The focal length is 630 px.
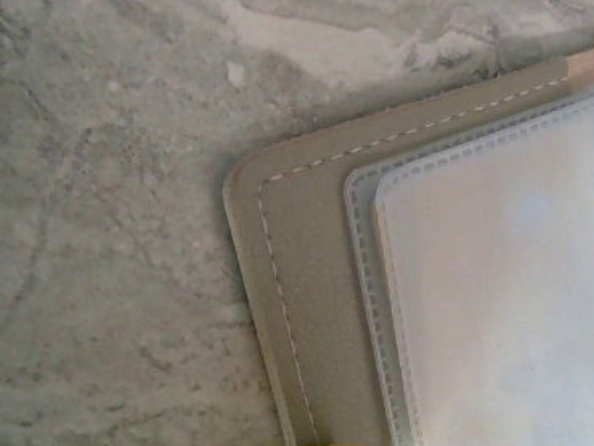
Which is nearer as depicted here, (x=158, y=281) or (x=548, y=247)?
(x=158, y=281)

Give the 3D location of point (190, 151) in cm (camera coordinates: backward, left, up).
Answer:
(-7.6, 1.3, 0.9)

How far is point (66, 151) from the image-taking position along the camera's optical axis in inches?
2.73

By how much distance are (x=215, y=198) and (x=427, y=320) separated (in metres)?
0.037

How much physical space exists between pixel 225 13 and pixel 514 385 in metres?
0.075

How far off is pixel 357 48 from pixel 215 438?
0.184 ft

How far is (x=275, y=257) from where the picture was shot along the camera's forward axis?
0.268 ft

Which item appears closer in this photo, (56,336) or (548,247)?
(56,336)

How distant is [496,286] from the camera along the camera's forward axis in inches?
3.89

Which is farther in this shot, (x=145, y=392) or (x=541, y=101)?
(x=541, y=101)

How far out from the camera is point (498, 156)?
0.095 meters

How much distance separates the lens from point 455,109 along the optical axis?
92mm

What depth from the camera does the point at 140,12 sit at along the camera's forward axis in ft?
0.233

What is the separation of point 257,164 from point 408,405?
44 millimetres

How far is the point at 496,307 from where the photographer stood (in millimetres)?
100

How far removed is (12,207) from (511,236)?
0.071 m

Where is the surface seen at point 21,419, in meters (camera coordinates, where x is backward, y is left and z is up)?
(-0.071, 0.031, -0.022)

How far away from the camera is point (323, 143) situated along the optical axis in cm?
8.2

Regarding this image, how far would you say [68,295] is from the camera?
7.2 cm

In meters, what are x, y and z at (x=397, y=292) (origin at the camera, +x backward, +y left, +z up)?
(-0.090, -0.014, -0.010)

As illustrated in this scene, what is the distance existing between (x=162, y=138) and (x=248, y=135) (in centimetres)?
1.1
